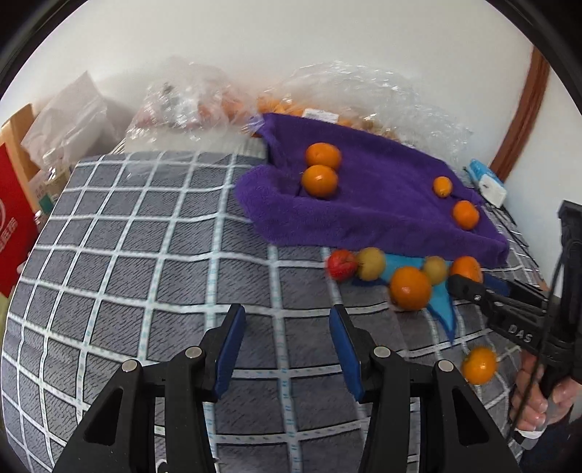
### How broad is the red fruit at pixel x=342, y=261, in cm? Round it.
About 2 centimetres

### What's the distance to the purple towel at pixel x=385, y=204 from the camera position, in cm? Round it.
About 23 centimetres

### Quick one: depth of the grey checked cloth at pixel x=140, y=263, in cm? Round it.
About 14 centimetres

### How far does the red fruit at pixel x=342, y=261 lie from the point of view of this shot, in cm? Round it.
About 15 centimetres

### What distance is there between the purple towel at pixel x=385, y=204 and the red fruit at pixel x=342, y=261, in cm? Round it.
About 12 centimetres

